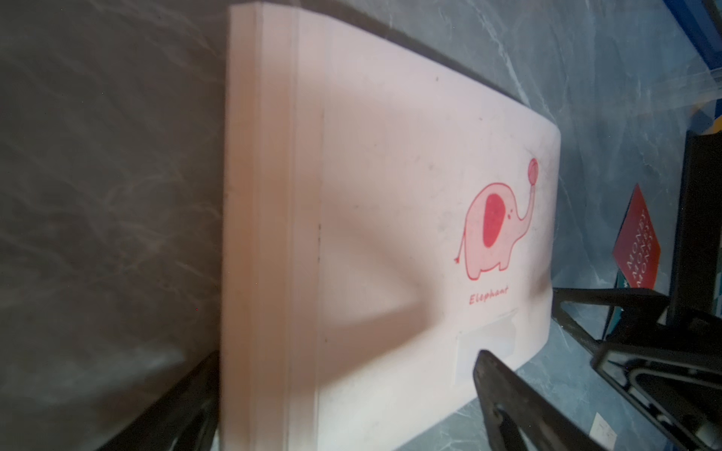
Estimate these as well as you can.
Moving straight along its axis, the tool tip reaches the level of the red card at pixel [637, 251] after 19 centimeters.
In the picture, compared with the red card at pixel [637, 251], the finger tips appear lower.
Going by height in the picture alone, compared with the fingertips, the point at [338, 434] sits lower.
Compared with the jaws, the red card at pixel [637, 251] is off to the right.
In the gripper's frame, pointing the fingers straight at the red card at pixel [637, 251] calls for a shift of 34 centimeters to the right and 8 centimeters down.
